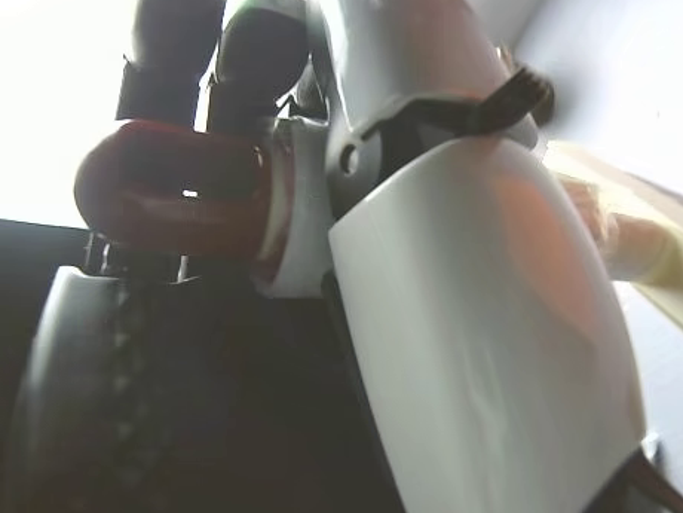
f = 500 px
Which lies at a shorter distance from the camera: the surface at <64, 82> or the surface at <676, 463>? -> the surface at <676, 463>
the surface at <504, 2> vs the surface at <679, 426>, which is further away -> the surface at <504, 2>
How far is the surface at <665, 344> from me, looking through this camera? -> 29.3 centimetres
